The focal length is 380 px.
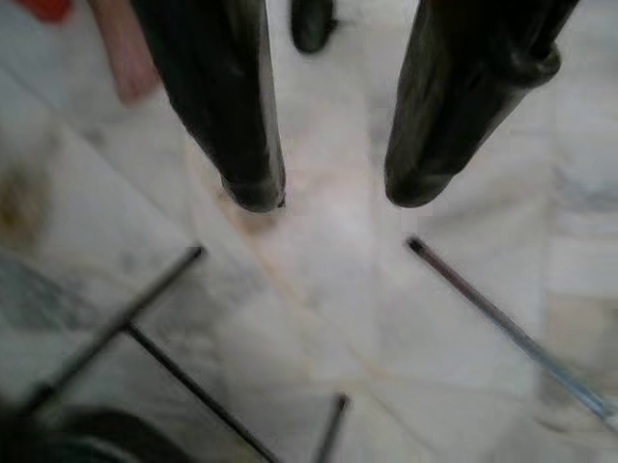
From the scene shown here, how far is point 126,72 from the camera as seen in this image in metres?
0.74

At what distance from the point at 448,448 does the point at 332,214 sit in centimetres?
56.3

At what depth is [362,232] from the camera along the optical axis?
680 mm

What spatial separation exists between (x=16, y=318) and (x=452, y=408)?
93.2cm

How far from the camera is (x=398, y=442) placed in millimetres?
795

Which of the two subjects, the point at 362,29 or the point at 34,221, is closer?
the point at 362,29

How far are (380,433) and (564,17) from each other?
0.85 m

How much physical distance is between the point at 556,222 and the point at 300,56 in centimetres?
53.9

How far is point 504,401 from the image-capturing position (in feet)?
2.60

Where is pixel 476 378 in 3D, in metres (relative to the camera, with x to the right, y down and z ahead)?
(0.332, 0.286, 0.770)

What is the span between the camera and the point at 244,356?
74.8cm

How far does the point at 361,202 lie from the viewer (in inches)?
26.29

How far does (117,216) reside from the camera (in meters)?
0.78

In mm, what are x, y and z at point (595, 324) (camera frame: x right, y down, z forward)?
(569, 178, 768)

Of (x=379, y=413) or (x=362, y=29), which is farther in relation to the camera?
(x=379, y=413)

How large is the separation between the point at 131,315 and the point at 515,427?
2.619 feet

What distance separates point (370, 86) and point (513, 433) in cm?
76.3

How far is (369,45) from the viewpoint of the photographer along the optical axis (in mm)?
608

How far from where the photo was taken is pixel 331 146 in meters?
0.64

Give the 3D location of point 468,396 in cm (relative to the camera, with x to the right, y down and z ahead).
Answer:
(32.2, 32.8, 78.3)
